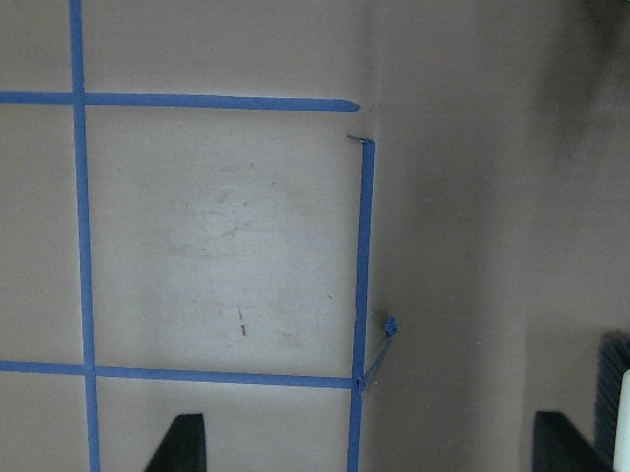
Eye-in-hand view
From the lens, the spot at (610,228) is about 434 millimetres away.
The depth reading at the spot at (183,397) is 489 millimetres.
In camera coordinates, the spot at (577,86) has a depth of 417 millimetres.
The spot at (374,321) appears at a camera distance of 463 millimetres.
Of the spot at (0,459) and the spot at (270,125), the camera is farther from the spot at (0,459).
